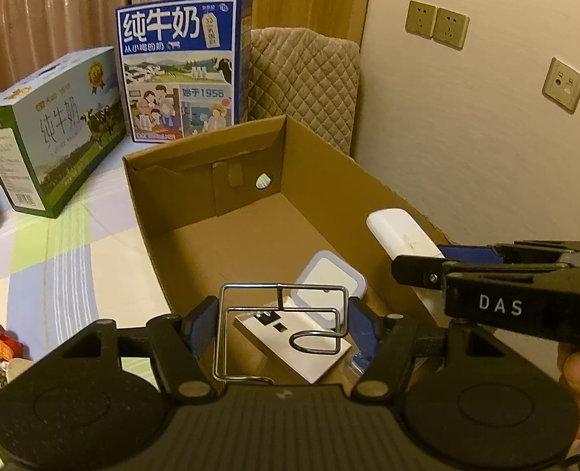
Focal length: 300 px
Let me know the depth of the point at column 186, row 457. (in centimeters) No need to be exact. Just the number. 4
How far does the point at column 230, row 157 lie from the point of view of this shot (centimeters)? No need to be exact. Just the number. 35
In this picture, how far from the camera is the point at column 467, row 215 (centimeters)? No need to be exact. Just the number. 69
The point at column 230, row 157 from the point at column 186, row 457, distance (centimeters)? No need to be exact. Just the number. 35
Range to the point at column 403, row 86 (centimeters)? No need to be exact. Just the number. 70
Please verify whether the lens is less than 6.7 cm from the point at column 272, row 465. Yes.
